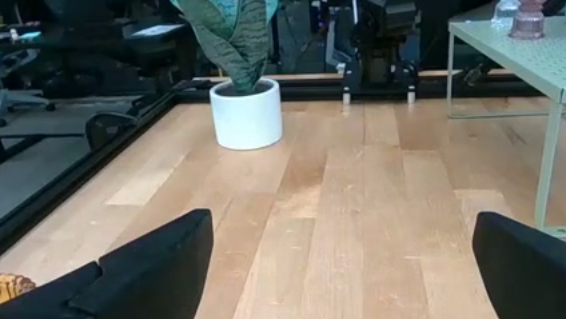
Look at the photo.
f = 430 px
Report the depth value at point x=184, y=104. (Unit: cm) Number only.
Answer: 79.4
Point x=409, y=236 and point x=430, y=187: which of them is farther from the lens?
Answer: point x=430, y=187
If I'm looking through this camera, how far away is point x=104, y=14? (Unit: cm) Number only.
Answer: 223.5
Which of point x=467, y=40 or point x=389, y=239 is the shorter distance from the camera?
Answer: point x=389, y=239
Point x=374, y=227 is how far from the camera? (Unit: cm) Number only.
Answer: 40.6
